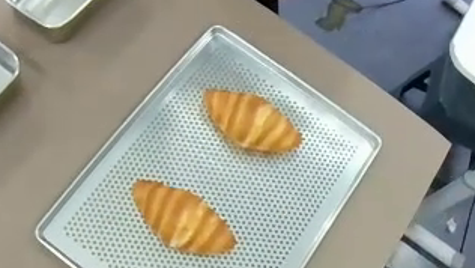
[request] Teleop here, how wide is the croissant at 247,119 so I can set the jaws? I need it in cm.
[reply] 6.8 cm
[request] How wide is the bread at 176,214, so I know how far to open the claw? I need it in cm.
[reply] 6.9 cm
[request] Guess how far the croissant at 247,119 is from the lens. I need it in cm.
[reply] 71.3 cm
[request] How long is the bread at 176,214, as best you can tell? I need it in cm.
[reply] 13.1 cm
[request] Guess how far the bread at 176,214 is from the lens. I need it in cm.
[reply] 66.0 cm
